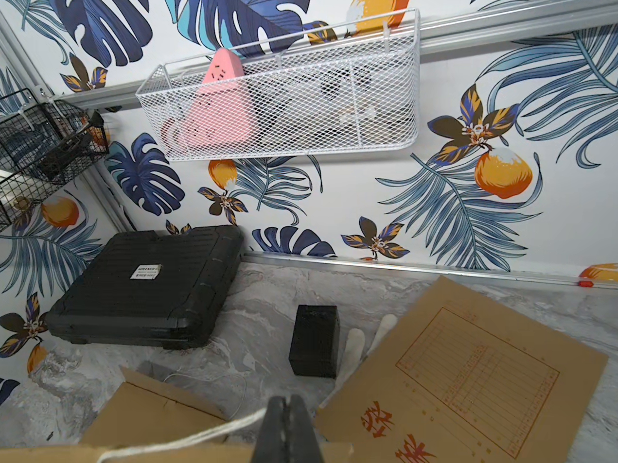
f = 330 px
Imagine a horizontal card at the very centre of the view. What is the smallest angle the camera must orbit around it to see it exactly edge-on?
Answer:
About 36°.
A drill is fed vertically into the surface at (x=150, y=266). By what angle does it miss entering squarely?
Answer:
About 0°.
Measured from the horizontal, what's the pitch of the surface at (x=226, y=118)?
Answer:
About 87°.
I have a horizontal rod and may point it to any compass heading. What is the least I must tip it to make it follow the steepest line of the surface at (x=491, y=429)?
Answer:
About 2°.
